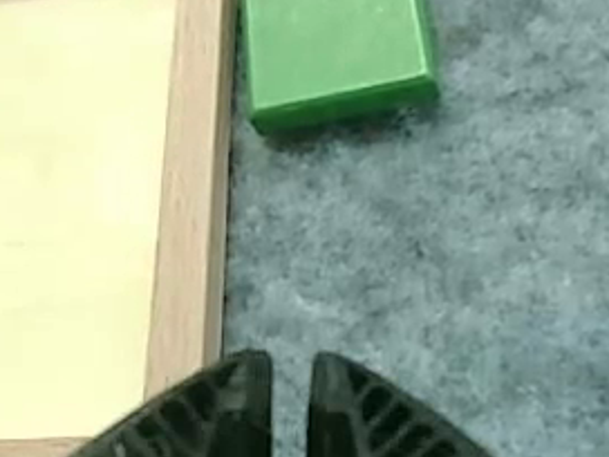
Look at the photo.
Between the tray at x=202, y=166 and the point at x=249, y=420, the one lying at greater depth is the tray at x=202, y=166.
Between the point at x=493, y=77 and the point at x=240, y=442, the one lying at greater depth is the point at x=493, y=77.
The straight-line distance between the tray at x=202, y=166 and the green square at x=336, y=30 is 1.4 inches.
The distance from the camera to the green square at x=336, y=30 comes out to 7.3 inches.
